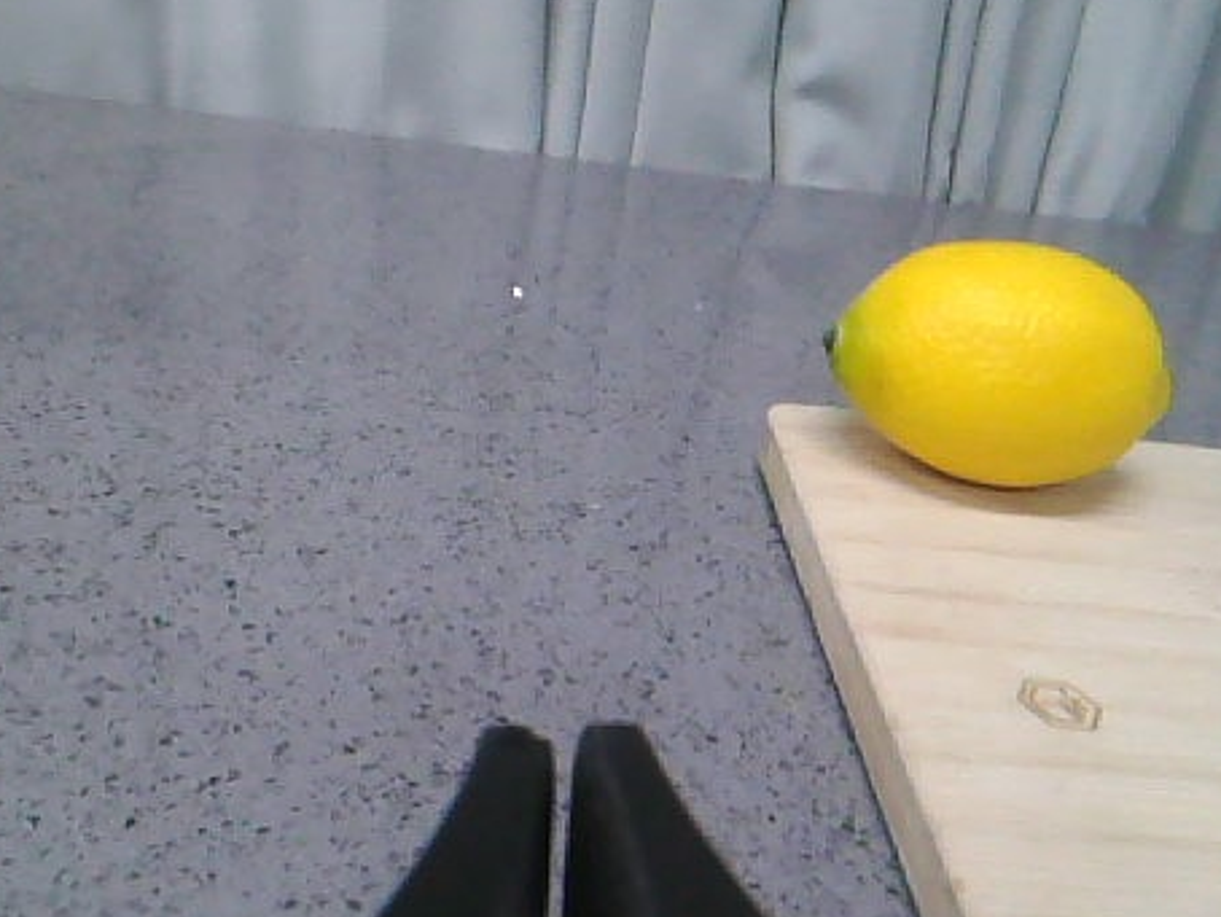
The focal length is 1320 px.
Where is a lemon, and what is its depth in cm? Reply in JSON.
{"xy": [1001, 359], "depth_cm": 33.3}
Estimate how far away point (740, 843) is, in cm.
25.6
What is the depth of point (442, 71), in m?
0.67
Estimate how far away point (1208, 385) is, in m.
0.52
